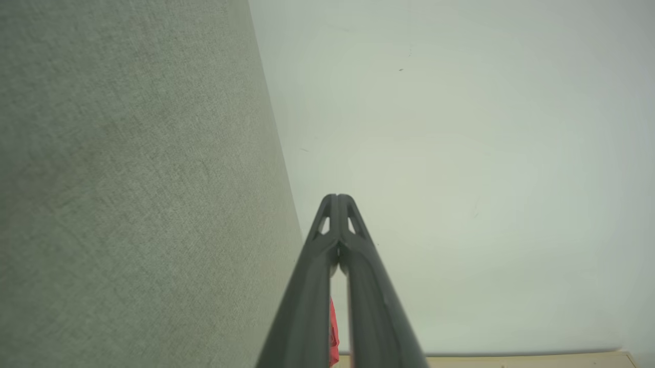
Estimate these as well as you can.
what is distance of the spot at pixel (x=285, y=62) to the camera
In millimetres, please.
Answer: 537 mm
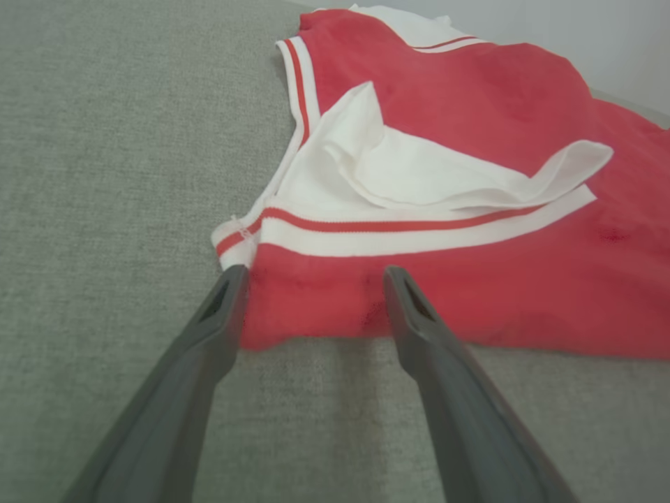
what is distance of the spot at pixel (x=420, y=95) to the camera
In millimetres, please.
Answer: 200 mm
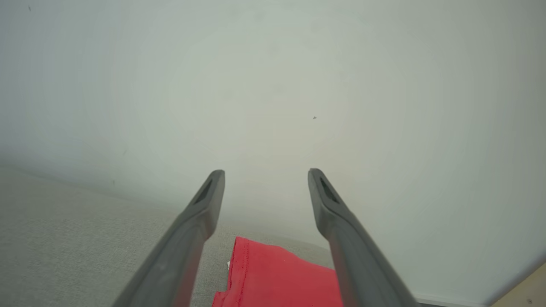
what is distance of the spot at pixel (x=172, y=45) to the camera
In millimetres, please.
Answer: 382 mm
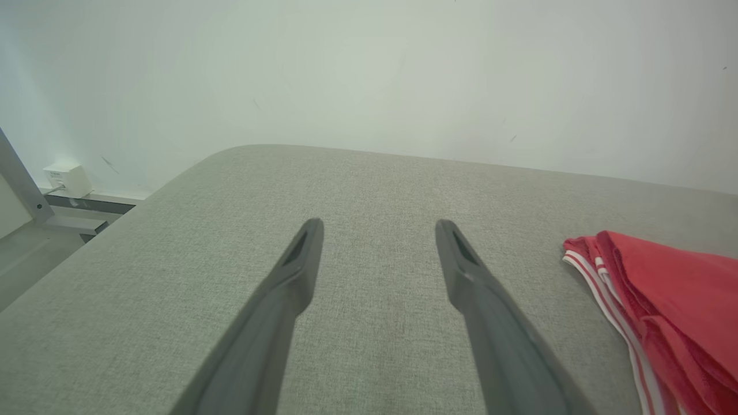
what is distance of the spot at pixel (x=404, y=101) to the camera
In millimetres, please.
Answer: 603 mm
